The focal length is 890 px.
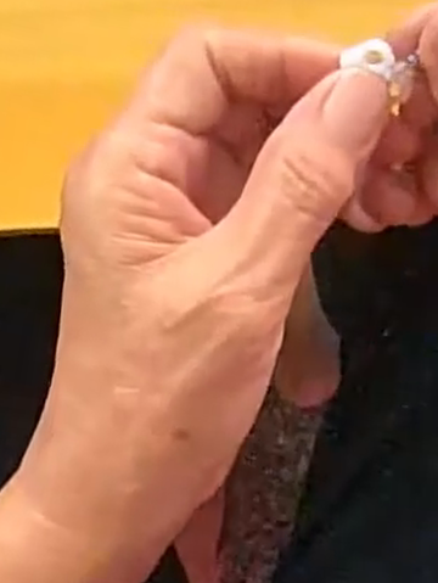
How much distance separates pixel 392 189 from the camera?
0.229 metres

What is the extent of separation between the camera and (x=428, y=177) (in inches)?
9.01

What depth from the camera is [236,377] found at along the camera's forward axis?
0.204 m

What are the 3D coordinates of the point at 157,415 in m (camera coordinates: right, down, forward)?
(-0.014, 0.027, 0.202)

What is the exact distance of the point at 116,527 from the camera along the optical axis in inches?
8.40

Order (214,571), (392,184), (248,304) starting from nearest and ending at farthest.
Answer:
(248,304)
(392,184)
(214,571)

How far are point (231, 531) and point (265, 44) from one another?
265mm

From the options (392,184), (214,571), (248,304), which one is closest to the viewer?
(248,304)

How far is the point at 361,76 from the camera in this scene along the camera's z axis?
0.209 m

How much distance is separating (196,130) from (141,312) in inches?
1.87

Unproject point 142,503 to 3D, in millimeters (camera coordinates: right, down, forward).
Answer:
(-18, 49, 212)

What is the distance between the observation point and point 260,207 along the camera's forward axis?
20.2cm

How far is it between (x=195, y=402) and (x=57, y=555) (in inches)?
2.06

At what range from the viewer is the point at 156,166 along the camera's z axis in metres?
0.210

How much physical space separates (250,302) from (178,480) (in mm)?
47

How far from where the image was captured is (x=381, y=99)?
0.211 metres

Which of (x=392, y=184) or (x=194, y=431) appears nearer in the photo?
(x=194, y=431)

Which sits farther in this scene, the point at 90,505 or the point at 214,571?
the point at 214,571

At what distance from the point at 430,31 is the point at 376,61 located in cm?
1.5

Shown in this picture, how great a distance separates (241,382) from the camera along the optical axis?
20.5 centimetres

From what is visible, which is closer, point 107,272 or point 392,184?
point 107,272

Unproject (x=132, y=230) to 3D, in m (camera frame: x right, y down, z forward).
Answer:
(-0.020, -0.014, 0.205)

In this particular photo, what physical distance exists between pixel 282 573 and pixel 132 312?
0.250 metres
